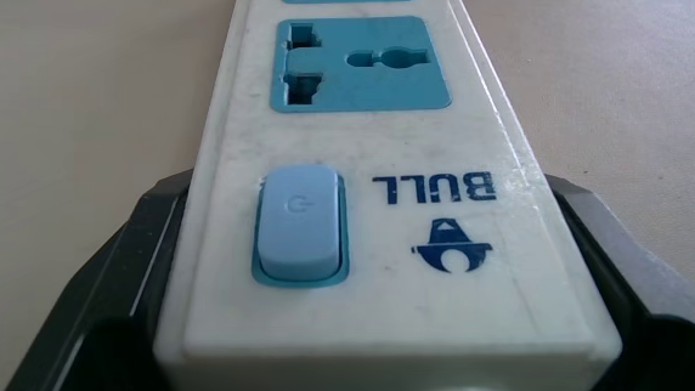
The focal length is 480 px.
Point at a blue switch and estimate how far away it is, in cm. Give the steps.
Position in the image: (300, 228)
Edge pixels: (258, 225), (343, 225)
Apparent span = 343 - 258 = 85 px
Actual span ≈ 1.2 cm
Depth = focal length * actual span / apparent span = 480 * 1.2 / 85 = 6.8 cm
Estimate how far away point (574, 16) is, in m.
0.178
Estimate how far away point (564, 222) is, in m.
0.067
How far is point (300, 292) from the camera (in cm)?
6.1
